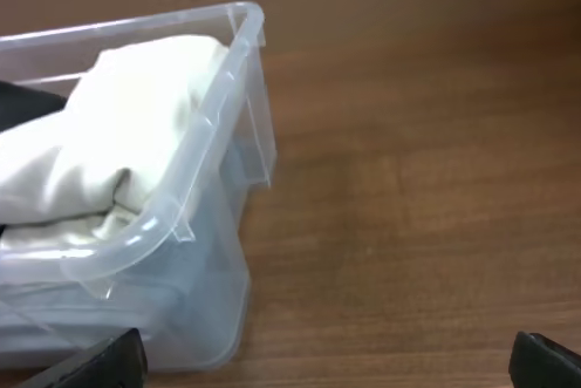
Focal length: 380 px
the black garment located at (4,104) side relative to gripper (left/right)	Left.
the black garment forward distance from tips along the approach axis	22.4 centimetres.
